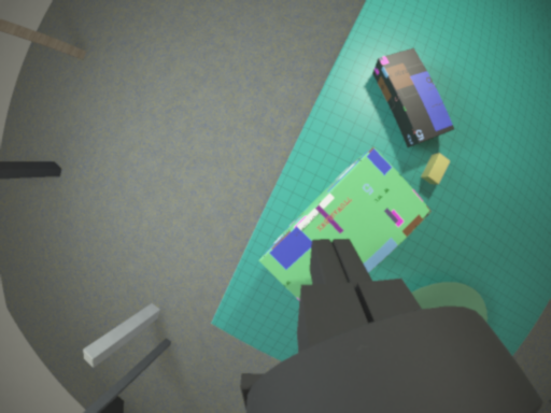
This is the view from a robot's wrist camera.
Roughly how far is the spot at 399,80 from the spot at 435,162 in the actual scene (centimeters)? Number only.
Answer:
10.9
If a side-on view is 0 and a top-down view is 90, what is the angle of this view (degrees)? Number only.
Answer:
77
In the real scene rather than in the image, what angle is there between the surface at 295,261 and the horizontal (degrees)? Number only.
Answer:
0
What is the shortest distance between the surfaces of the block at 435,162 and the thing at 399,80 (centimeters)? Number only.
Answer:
2.0
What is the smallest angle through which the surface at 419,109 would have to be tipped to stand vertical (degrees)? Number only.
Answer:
90
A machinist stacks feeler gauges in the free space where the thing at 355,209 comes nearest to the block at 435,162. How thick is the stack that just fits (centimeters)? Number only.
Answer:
5.9
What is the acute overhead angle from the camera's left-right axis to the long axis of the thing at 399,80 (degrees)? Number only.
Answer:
68
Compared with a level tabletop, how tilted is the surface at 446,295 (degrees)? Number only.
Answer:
20
